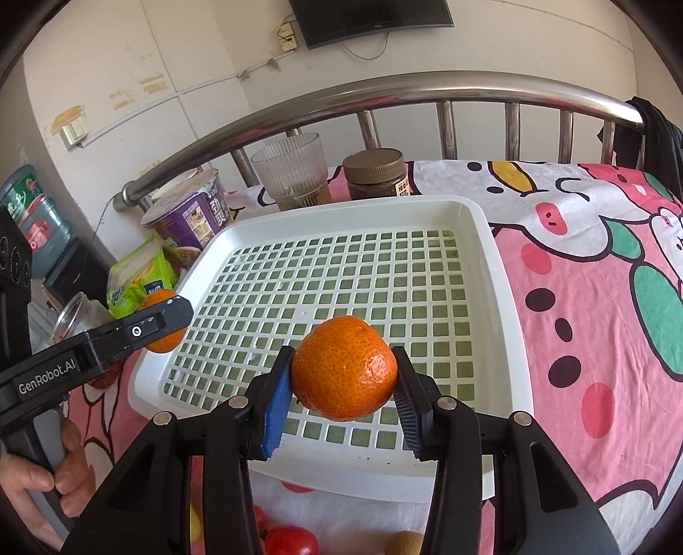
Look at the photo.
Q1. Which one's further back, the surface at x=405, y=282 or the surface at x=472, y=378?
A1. surface at x=405, y=282

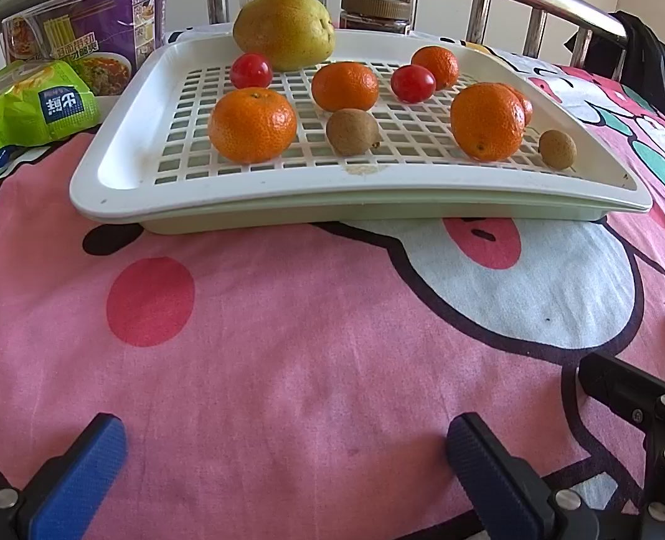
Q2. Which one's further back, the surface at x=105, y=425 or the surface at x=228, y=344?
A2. surface at x=228, y=344

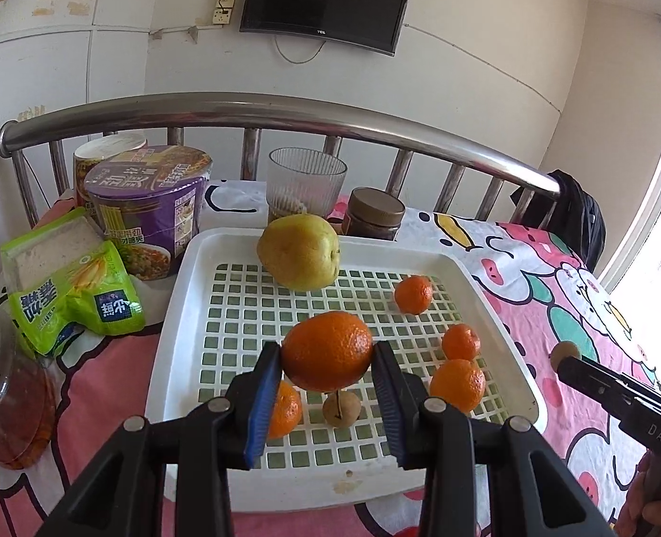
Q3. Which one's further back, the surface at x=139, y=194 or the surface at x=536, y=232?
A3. surface at x=536, y=232

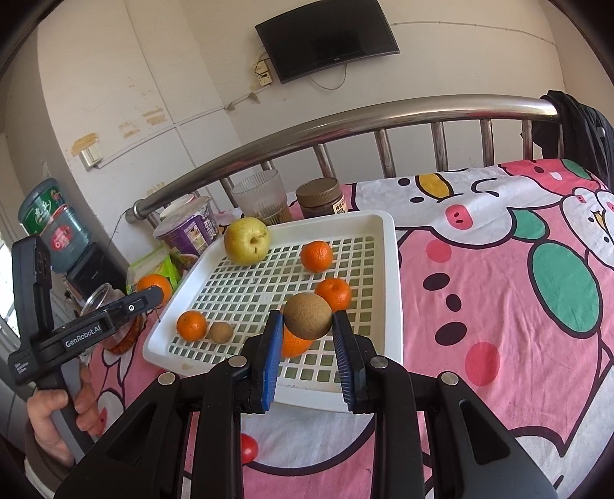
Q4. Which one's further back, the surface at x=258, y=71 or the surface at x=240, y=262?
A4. surface at x=258, y=71

